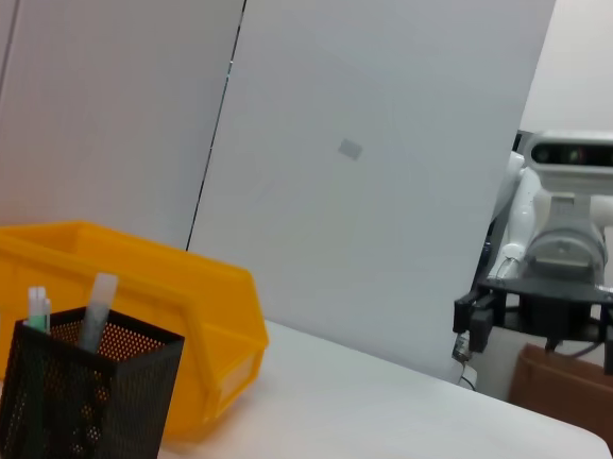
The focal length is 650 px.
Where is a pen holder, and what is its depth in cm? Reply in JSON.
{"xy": [83, 415], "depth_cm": 35.4}
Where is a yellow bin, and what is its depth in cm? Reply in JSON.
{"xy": [210, 286], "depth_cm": 60.9}
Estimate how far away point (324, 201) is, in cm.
90.4
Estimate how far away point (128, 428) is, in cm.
37.4
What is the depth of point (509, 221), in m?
2.360
